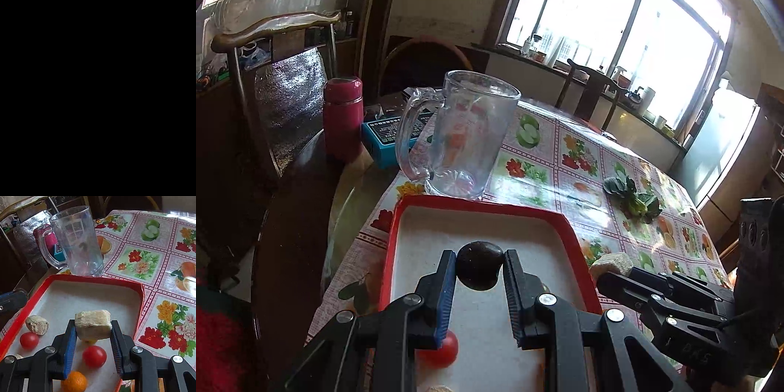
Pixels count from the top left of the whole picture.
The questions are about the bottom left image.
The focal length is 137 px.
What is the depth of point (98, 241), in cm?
35.9
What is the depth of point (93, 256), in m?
0.278
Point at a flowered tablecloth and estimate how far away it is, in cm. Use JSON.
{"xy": [178, 269], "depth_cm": 25.5}
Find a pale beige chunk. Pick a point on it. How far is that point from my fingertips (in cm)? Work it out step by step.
Where the fingertips would meet: at (93, 326), depth ~ 12.9 cm
Pale beige chunk: at (93, 324), depth ~ 10.5 cm
Ahead = object depth - fingertip depth = 10.5 - 12.9 = -2.4 cm
Right of the fingertips ~ 0.0 cm
Down from the fingertips ~ -0.8 cm
Straight-line distance = sqrt(ahead**2 + right**2 + down**2) = sqrt((-2.4)**2 + 0.0**2 + (-0.8)**2) = 2.5 cm
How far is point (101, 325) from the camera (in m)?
0.105
